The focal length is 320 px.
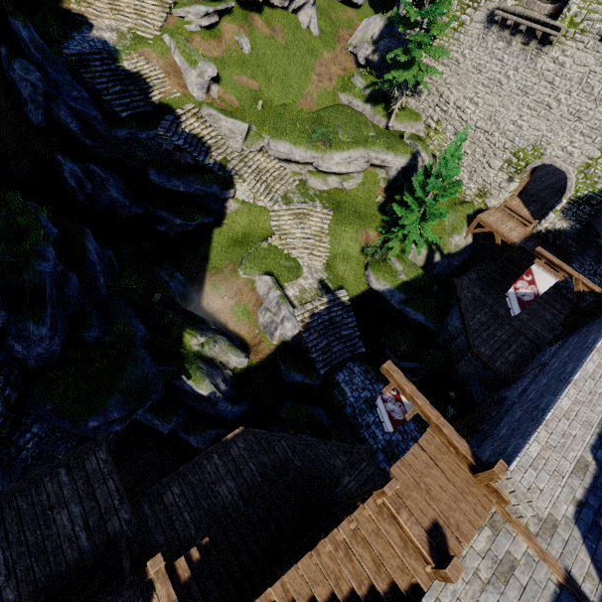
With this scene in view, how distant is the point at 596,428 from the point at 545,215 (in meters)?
17.6

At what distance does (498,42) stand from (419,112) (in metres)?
6.12

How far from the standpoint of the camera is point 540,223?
21489mm

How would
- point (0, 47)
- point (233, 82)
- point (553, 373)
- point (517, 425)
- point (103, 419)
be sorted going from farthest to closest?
1. point (233, 82)
2. point (0, 47)
3. point (103, 419)
4. point (553, 373)
5. point (517, 425)

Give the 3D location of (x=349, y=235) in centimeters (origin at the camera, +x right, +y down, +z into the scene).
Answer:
(331, -446, 2152)

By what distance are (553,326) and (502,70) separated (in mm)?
16730

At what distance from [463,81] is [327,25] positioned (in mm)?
12912

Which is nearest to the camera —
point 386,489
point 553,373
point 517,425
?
point 386,489

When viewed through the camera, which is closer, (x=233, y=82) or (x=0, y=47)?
(x=0, y=47)

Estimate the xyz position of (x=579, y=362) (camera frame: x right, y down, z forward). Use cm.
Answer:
(823, 179, 924)

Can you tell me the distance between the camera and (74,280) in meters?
12.4

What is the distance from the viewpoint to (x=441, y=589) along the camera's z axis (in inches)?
249

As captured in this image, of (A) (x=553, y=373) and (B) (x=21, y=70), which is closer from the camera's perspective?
(A) (x=553, y=373)

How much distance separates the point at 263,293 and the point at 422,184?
460 inches

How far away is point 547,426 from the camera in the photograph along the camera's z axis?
765 cm

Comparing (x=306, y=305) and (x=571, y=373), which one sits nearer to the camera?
(x=571, y=373)

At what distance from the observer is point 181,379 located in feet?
49.2

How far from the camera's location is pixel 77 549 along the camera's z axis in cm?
865

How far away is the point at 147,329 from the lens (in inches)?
603

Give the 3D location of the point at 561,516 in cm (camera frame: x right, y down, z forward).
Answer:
(615, 506, 747)

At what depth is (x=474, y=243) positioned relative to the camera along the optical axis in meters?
25.1

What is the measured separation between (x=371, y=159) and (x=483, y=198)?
9221 millimetres

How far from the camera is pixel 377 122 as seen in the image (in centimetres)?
2443
